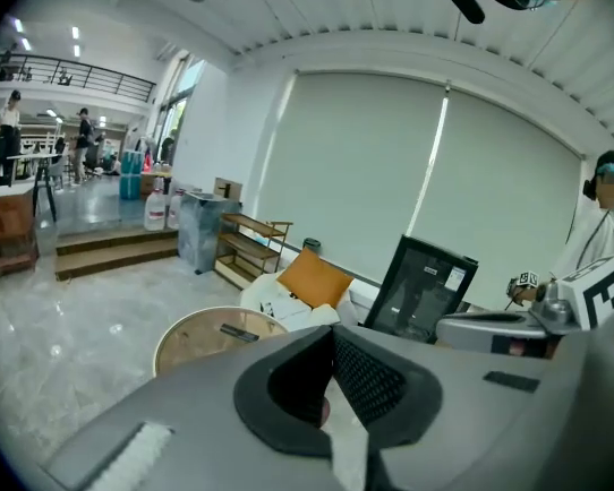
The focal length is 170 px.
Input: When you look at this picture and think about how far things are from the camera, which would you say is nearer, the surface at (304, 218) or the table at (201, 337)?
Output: table at (201, 337)
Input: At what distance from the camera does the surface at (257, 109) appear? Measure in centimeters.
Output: 168.2
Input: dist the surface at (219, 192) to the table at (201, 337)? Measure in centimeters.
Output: 177.8
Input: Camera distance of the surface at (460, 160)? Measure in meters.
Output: 1.029
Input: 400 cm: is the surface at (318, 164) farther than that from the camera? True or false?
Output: false
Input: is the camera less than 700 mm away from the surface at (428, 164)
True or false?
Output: false
